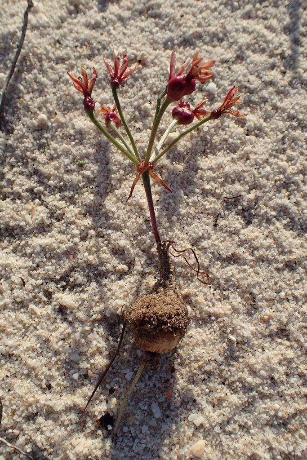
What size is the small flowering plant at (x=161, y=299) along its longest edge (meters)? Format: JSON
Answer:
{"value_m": 0.12}
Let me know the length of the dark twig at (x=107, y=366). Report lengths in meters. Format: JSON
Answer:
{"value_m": 0.03}
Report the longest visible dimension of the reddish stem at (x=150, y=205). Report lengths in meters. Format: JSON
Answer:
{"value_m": 0.02}
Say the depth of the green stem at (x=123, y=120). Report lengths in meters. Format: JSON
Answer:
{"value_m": 0.15}
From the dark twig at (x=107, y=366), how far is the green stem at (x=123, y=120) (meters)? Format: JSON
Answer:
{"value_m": 0.08}
